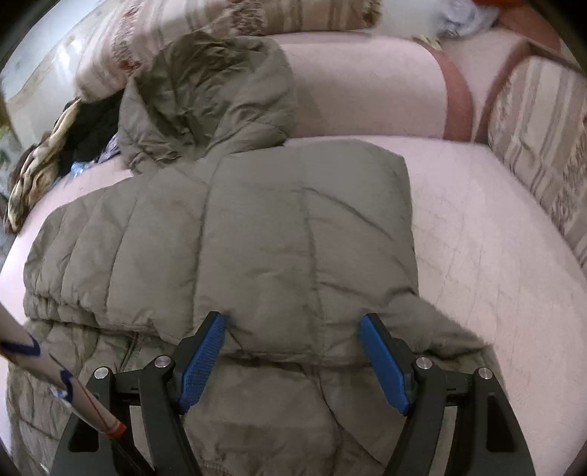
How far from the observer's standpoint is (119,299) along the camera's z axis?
0.12 meters

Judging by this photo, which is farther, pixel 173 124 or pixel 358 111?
pixel 358 111

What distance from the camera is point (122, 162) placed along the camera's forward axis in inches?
16.90

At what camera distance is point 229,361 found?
126mm

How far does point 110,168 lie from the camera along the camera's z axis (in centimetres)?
40.9

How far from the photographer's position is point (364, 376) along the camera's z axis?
0.349 ft

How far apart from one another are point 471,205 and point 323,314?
0.908 ft

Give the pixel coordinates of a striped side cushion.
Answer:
[551, 153]

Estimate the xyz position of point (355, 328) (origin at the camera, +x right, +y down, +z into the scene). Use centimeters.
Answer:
(3.1, 4.5, 10.5)

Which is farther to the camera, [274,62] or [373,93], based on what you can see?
[373,93]

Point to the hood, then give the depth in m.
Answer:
(206, 93), 0.302 m

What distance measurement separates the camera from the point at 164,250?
13.3 centimetres

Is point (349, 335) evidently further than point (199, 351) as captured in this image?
Yes

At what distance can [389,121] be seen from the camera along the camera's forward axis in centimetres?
38.2

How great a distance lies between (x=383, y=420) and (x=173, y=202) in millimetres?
197

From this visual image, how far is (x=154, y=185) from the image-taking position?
17.5cm

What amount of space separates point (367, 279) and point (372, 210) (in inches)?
1.99

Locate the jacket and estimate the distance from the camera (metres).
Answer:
[259,228], 0.137 metres

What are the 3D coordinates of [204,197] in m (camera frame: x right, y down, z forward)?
(-0.066, -0.031, 0.161)

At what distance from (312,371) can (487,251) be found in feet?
0.76
